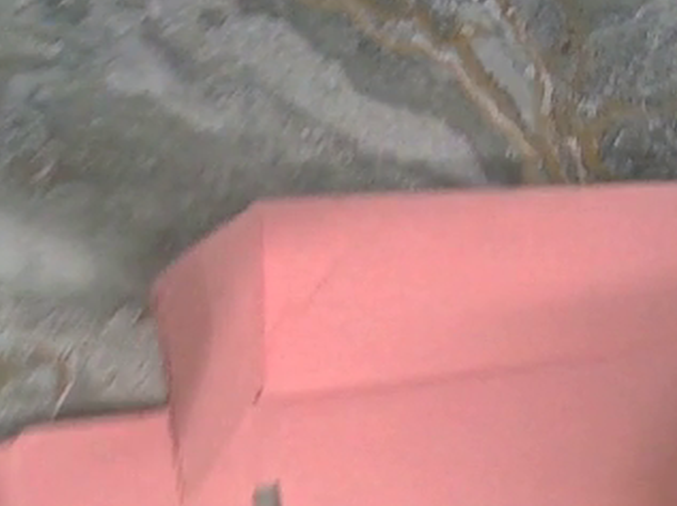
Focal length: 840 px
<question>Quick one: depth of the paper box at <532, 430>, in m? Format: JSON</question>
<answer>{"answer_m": 0.181}</answer>
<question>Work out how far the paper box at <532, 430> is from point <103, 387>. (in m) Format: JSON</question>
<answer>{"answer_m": 0.091}</answer>
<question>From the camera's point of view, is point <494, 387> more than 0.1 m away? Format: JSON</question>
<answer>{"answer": true}</answer>
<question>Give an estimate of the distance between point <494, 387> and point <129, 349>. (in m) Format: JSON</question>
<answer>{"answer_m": 0.077}</answer>
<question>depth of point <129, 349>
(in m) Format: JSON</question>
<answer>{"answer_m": 0.159}</answer>
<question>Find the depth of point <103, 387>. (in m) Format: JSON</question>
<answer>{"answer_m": 0.157}</answer>
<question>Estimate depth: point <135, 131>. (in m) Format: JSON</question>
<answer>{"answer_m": 0.160}</answer>
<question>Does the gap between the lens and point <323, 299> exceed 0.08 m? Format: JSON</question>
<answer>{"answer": true}</answer>
